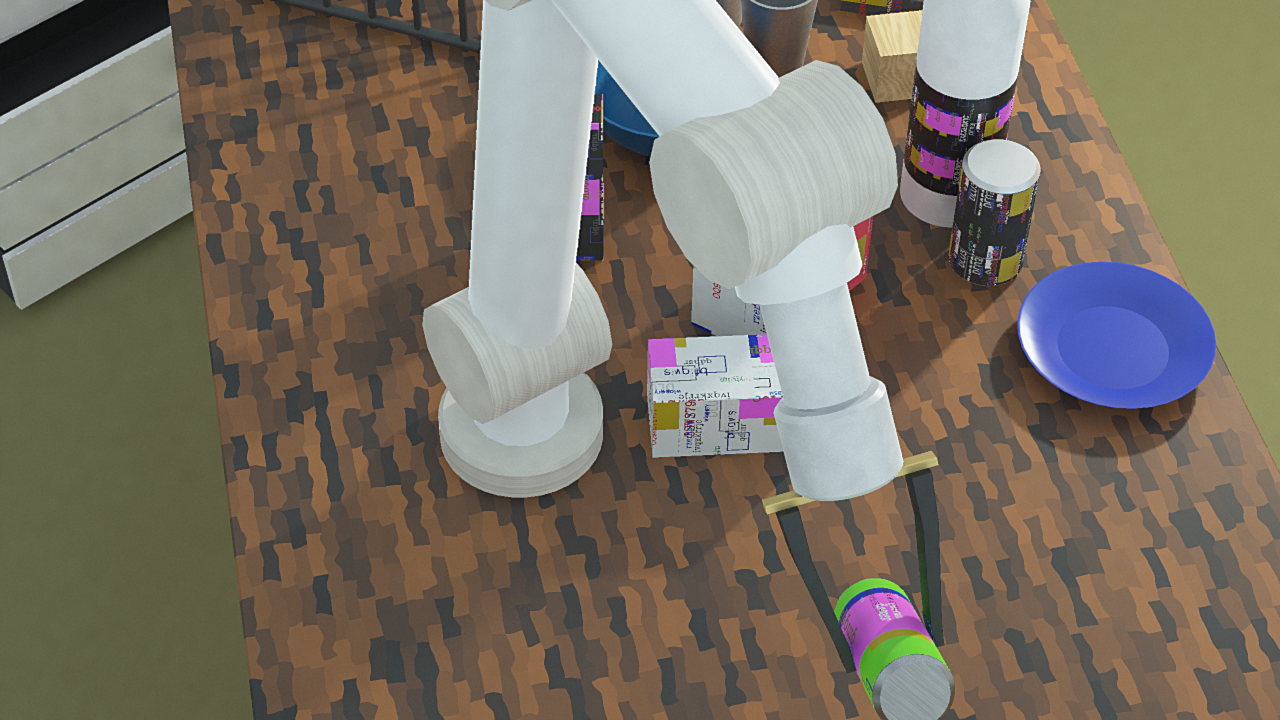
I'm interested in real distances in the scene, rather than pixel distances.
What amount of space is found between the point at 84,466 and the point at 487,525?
4.068ft

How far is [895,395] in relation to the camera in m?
1.98

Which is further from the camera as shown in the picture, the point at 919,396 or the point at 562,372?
the point at 919,396

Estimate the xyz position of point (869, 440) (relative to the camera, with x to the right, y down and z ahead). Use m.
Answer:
(0.142, 0.050, 1.455)

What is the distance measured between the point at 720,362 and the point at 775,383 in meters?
0.05

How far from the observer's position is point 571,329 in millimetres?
1821

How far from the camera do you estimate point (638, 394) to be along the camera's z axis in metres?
1.98

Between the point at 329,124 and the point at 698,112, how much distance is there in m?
0.86

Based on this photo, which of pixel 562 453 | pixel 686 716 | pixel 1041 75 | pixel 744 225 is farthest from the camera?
pixel 1041 75

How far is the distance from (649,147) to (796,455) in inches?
27.52

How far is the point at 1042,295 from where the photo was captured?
6.678 feet

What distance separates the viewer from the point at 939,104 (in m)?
2.01

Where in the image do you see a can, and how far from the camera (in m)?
(894,652), 1.477 m

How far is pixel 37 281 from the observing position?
10.264 ft

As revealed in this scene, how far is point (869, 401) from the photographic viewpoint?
1.45 metres

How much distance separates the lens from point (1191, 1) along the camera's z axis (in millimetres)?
3600

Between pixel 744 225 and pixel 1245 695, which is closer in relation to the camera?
pixel 744 225

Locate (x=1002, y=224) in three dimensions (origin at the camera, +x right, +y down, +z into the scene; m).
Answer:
(0.309, -0.116, 2.004)
